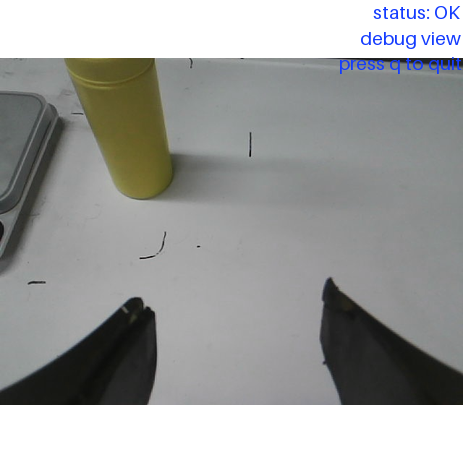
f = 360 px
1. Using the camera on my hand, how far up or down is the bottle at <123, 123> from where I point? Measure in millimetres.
Up by 46 millimeters
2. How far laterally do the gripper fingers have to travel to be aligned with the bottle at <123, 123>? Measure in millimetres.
Left by 86 millimeters
